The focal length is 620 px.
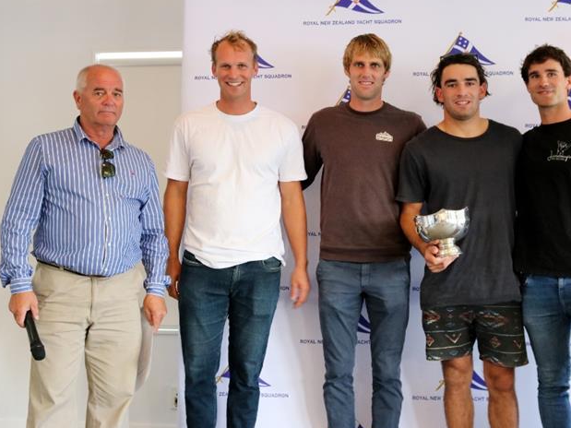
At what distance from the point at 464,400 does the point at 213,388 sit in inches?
41.2

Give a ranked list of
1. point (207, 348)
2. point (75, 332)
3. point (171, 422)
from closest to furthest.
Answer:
point (75, 332) < point (207, 348) < point (171, 422)

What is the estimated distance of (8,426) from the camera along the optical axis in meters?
3.43

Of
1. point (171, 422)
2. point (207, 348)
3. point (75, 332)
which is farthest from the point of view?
point (171, 422)

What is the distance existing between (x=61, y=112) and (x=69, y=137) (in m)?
1.29

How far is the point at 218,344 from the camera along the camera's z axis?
2617 mm

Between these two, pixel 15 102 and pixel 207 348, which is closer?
pixel 207 348

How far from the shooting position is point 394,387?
8.48 feet

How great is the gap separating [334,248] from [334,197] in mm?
215

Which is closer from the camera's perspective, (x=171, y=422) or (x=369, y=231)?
(x=369, y=231)

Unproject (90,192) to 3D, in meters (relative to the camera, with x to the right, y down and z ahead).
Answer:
(-0.68, -0.08, 2.20)

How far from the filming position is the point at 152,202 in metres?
2.40

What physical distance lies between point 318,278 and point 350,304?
0.19m

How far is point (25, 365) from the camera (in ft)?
11.3

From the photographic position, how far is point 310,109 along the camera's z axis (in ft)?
9.85

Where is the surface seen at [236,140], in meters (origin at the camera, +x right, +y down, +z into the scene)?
(-0.20, -0.30, 2.57)

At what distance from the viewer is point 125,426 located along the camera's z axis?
91.1 inches

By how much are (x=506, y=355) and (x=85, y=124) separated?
71.6 inches

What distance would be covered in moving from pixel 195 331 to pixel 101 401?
18.1 inches

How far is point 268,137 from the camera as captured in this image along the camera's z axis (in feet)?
8.51

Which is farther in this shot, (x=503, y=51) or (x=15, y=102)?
(x=15, y=102)

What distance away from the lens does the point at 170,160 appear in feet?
8.73

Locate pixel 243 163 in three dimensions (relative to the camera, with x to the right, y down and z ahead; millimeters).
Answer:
(-170, -207, 2555)
